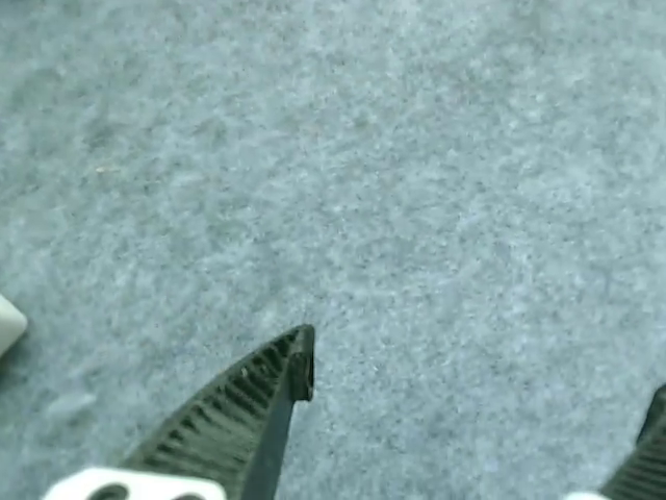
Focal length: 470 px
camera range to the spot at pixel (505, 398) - 14.2 centimeters
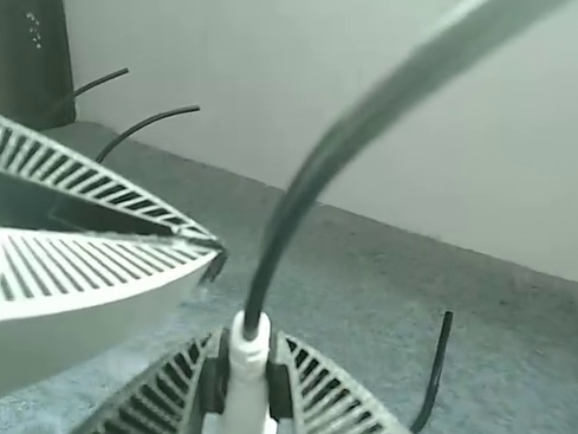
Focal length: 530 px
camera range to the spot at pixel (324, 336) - 35.9 centimeters
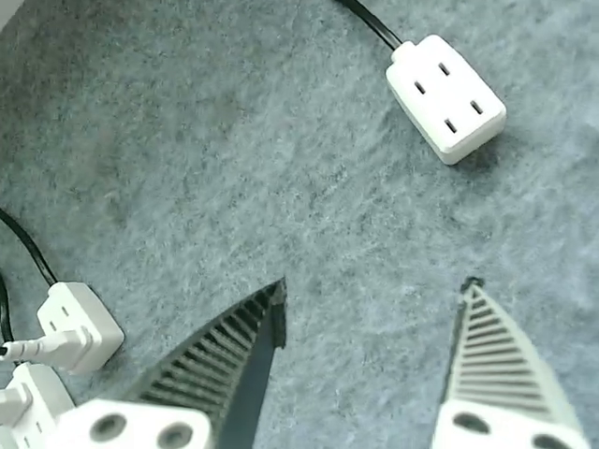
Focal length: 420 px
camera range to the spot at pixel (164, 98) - 26.2 centimeters
